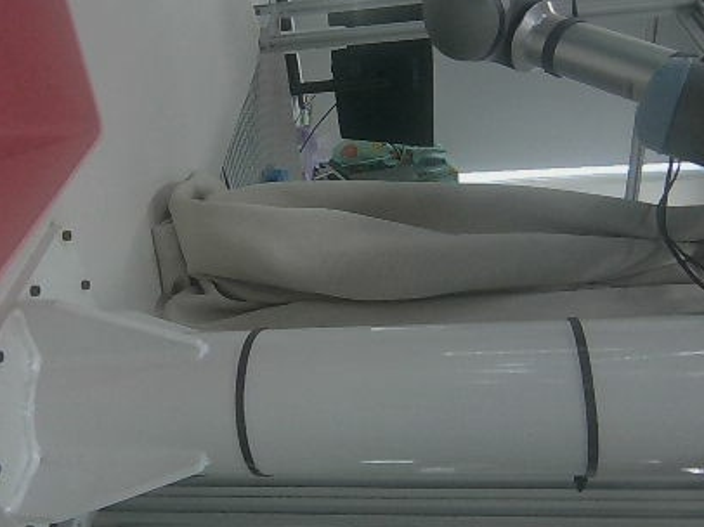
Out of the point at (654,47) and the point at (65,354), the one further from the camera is the point at (654,47).
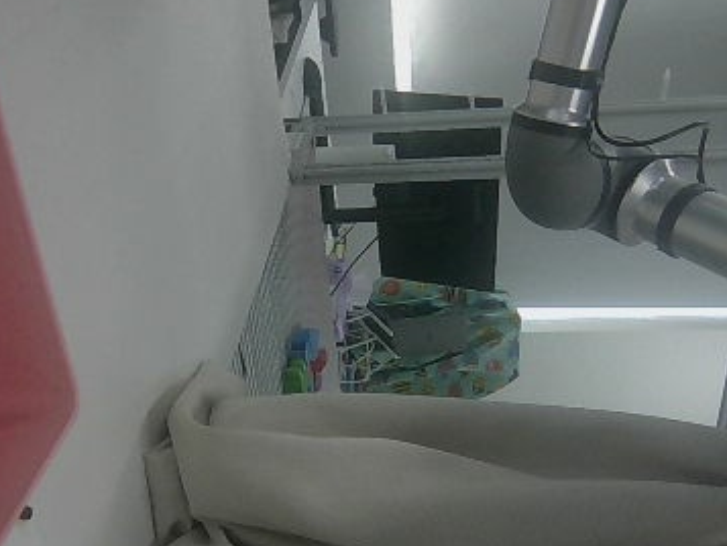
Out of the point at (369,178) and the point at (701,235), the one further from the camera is the point at (369,178).
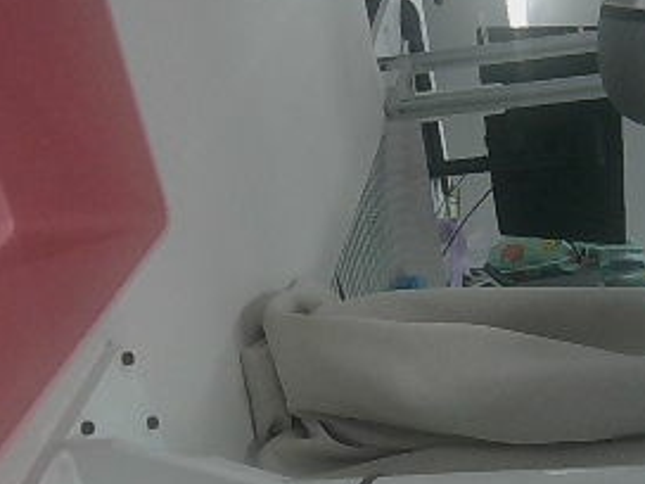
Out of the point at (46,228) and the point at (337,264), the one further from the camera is the point at (337,264).
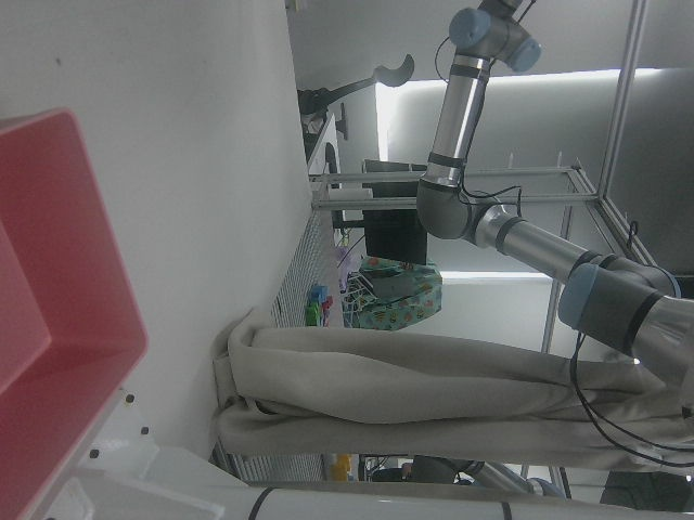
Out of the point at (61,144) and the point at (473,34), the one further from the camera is the point at (473,34).
